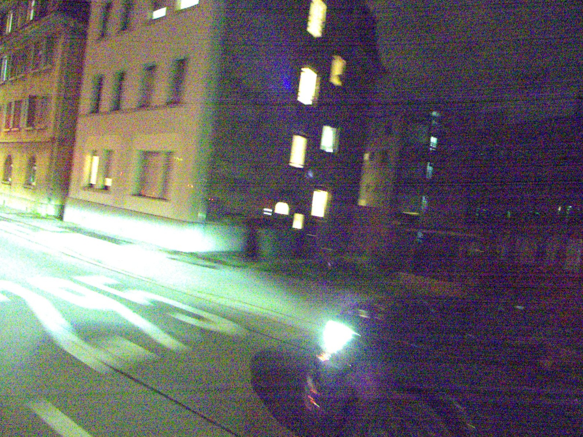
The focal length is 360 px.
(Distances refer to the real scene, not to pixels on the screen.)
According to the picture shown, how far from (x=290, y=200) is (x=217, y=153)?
4299 mm

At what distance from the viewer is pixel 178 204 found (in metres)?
11.9

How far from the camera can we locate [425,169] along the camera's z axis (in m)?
33.9

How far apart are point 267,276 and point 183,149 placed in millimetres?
5629

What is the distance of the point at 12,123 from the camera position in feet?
75.1

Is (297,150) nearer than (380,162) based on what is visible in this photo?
Yes

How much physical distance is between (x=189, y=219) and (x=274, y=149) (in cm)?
452

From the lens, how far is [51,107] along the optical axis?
63.8 feet

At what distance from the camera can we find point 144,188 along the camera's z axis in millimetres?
13740

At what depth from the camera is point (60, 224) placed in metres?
16.0

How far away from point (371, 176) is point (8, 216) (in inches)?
1183

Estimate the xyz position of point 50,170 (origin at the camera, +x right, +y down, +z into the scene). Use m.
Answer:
(-12.25, -2.35, 19.16)

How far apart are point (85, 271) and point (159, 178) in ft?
19.2

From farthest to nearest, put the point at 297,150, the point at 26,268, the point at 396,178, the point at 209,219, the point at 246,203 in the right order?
the point at 396,178, the point at 297,150, the point at 246,203, the point at 209,219, the point at 26,268

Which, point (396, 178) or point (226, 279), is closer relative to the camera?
point (226, 279)

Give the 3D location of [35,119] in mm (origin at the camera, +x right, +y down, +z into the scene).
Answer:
(-14013, -5217, 20757)

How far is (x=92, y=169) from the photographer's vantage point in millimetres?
16541

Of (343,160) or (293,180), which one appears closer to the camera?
(293,180)

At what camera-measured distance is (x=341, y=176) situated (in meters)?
18.3

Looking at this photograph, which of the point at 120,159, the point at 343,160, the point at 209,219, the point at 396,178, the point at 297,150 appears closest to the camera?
the point at 209,219

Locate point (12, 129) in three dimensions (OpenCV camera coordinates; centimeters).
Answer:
(-1700, -518, 2311)

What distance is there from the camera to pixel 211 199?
12191 millimetres

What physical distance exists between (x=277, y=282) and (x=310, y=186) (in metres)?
8.80
